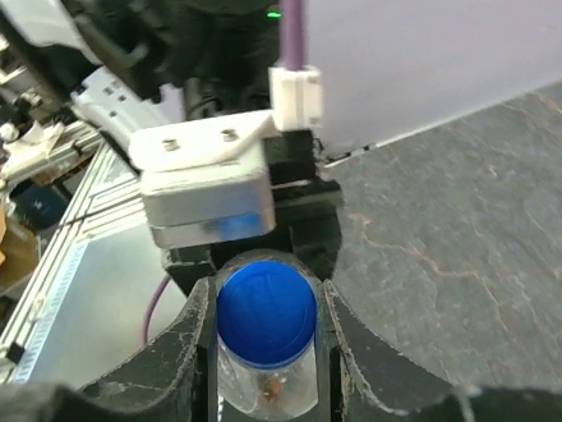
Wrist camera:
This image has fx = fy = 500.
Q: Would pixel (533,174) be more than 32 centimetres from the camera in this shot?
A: Yes
